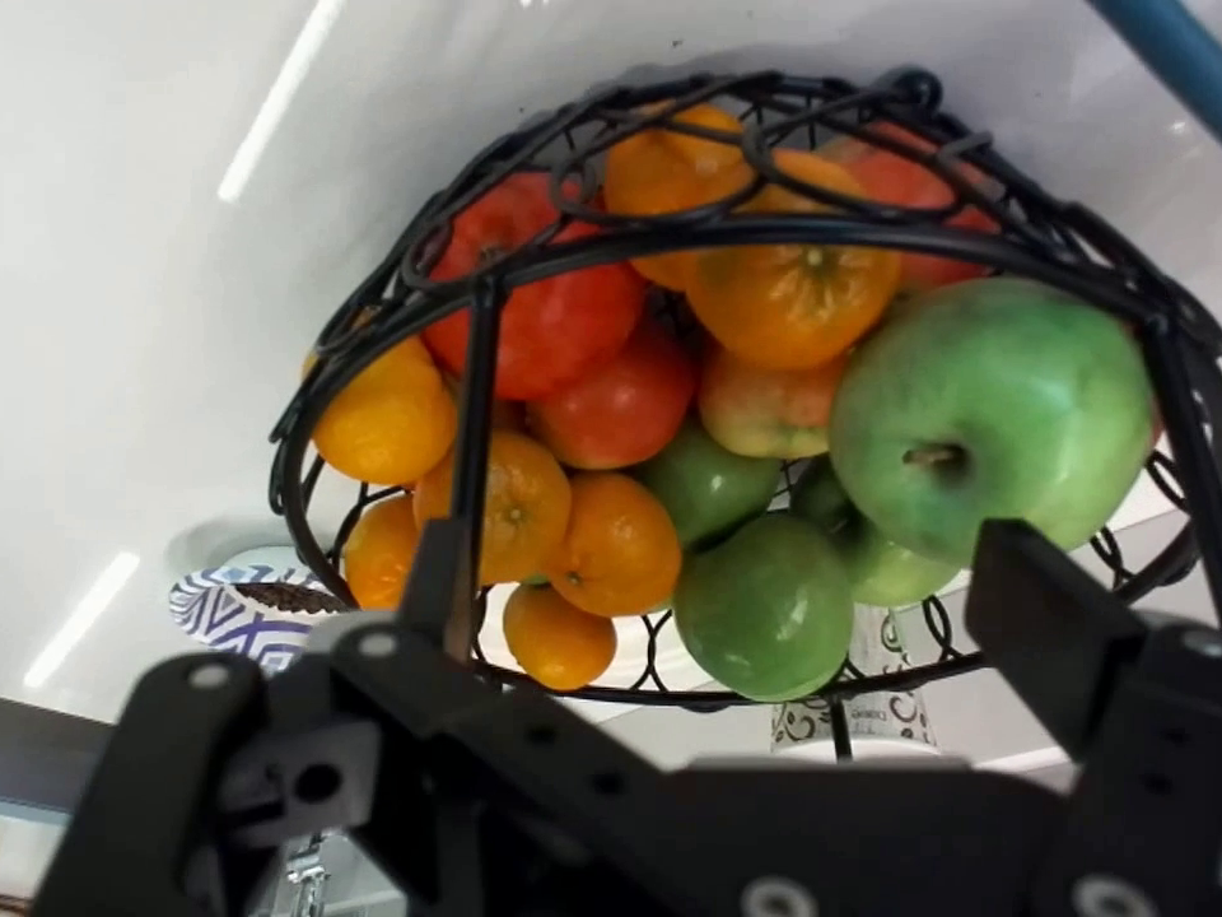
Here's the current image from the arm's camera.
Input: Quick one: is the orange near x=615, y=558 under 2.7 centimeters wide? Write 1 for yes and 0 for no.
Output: 0
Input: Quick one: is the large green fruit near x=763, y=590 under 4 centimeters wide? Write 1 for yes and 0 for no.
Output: 0
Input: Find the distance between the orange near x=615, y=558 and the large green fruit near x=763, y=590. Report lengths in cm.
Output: 5.6
